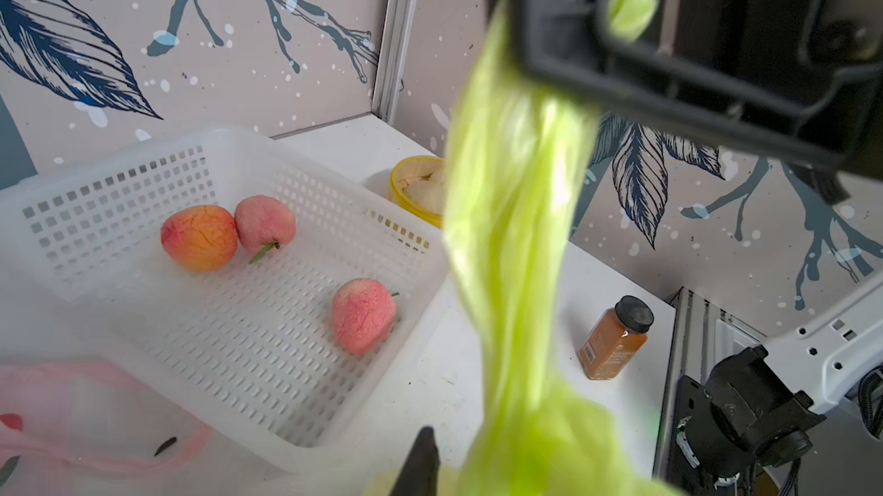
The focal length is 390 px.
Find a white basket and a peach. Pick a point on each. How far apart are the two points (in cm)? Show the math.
White basket: at (225, 337), depth ~ 38.2 cm
Peach: at (197, 231), depth ~ 39.5 cm
Difference across the image ~ 10.3 cm
Depth difference = 39.5 - 38.2 = 1.3 cm
Total distance = sqrt(difference across the image**2 + depth difference**2) = sqrt(10.3**2 + 1.3**2) = 10.4 cm
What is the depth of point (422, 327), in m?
0.345
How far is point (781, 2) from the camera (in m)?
0.076
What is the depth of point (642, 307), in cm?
45.8
